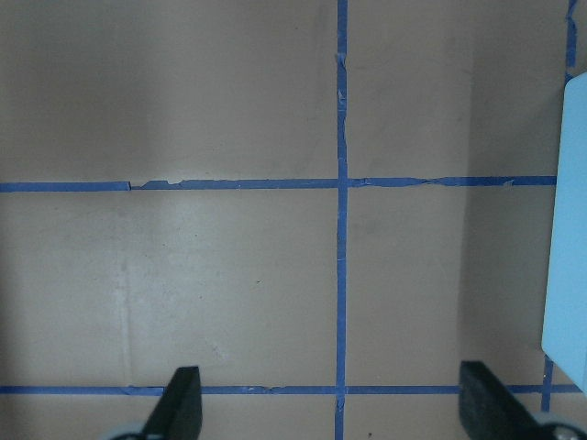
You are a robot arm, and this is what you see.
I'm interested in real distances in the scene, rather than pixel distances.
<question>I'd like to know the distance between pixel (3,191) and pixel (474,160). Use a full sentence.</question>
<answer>The Euclidean distance from pixel (3,191) to pixel (474,160) measures 20.3 inches.</answer>
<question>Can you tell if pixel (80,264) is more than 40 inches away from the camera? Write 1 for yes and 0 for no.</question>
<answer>0</answer>
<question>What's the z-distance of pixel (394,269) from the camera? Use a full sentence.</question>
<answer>Relative to the camera, pixel (394,269) sits at a depth of 18.7 inches.</answer>
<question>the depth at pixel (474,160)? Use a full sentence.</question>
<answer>As far as I can tell, pixel (474,160) is 17.9 inches from the camera.</answer>
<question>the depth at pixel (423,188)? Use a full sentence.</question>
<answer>In camera coordinates, pixel (423,188) has a depth of 18.1 inches.</answer>
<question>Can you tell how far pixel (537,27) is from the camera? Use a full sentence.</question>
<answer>The camera is separated from pixel (537,27) by 17.1 inches.</answer>
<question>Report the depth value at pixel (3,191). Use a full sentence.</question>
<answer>Pixel (3,191) appears at a camera distance of 18.4 inches.</answer>
